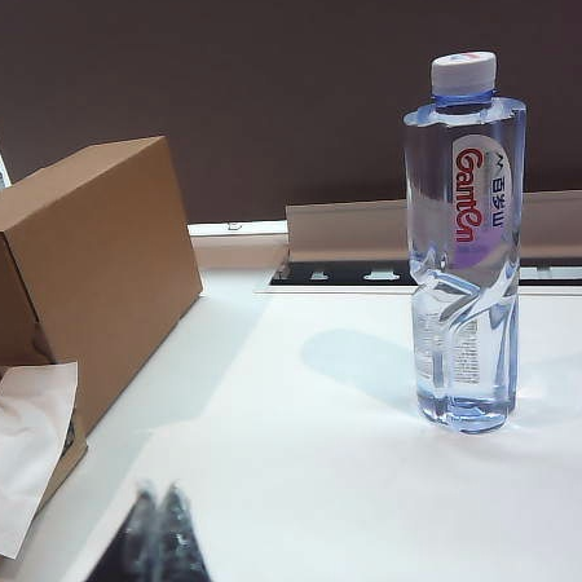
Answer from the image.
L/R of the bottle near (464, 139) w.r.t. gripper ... Right
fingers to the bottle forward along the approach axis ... 233 millimetres
